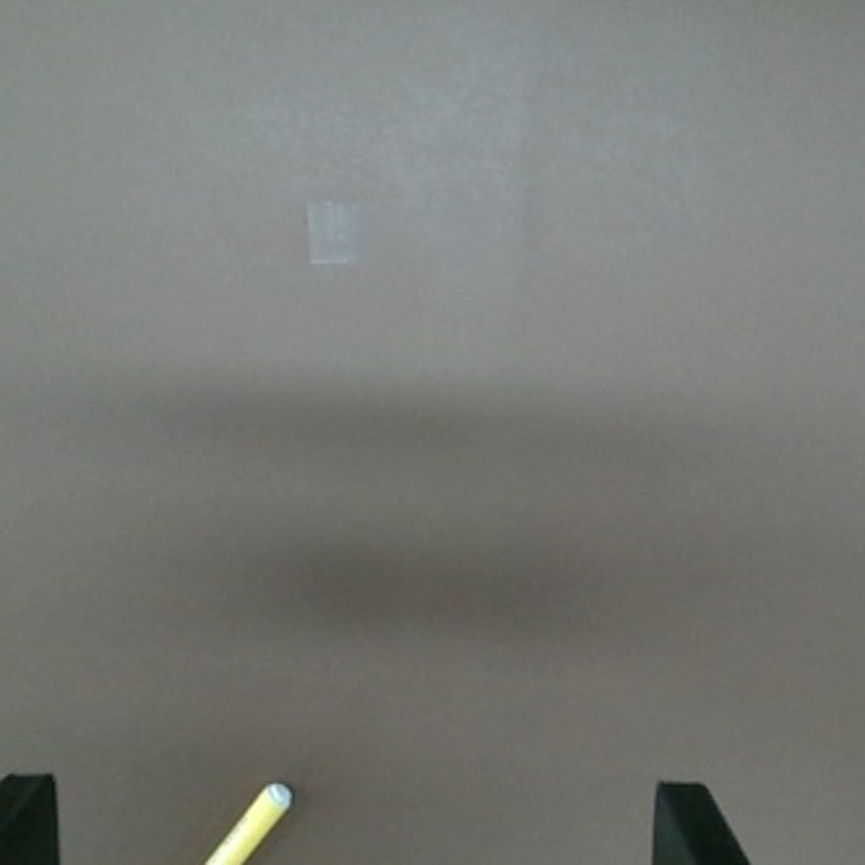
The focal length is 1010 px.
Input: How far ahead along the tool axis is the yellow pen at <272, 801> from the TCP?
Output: 0.365 meters or so.
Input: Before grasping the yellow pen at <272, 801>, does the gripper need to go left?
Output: Yes
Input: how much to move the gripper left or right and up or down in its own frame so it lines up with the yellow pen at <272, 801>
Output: Move the gripper 0.071 meters left and 0.176 meters down.
